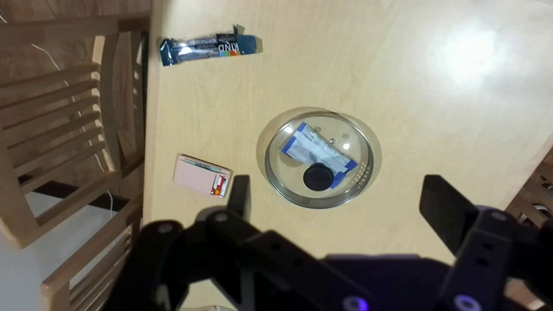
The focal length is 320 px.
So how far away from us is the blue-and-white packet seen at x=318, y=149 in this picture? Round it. 60 cm
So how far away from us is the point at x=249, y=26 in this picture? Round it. 53 cm
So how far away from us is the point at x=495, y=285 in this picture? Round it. 8 cm
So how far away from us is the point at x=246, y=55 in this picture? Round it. 55 cm
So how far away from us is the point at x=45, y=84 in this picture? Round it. 74 cm
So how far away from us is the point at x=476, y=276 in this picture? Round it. 8 cm
